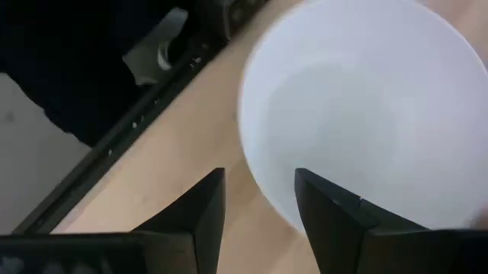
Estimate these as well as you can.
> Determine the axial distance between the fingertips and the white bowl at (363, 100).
Approximately 9 cm.
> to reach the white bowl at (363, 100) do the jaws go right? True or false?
true
